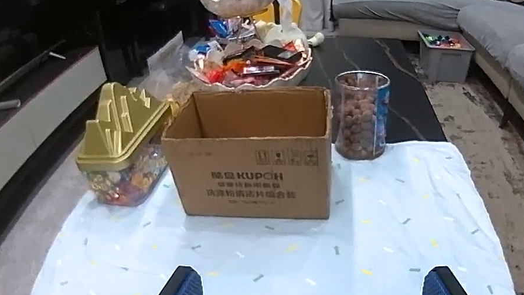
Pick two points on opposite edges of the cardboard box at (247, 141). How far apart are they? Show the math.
Actual span: about 20.4 cm
Edge pixels: (247, 90), (247, 216)
Span in pixels = 216 - 90 = 126 px
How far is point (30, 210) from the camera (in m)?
1.175
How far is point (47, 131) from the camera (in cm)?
128.9
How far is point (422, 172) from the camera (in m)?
0.614
